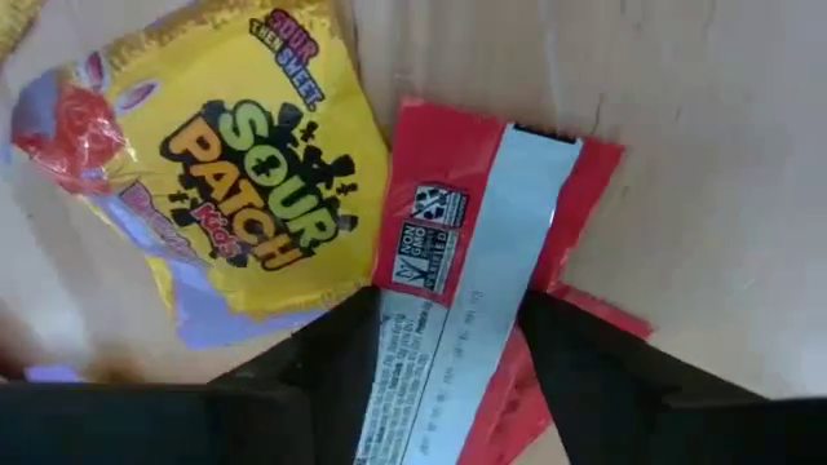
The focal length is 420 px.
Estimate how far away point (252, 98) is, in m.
0.085
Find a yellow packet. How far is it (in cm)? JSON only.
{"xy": [202, 127], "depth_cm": 8.8}
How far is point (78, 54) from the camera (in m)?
0.089
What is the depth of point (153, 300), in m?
0.127
